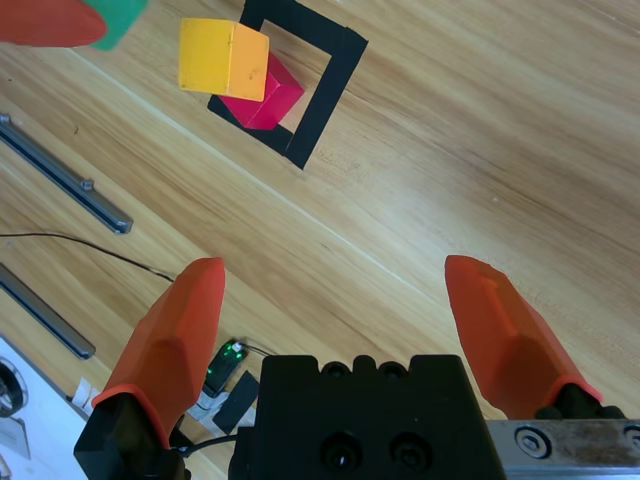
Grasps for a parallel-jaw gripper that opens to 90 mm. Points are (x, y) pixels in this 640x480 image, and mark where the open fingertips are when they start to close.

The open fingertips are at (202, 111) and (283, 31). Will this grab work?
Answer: Yes

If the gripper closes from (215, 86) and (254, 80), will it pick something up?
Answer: No

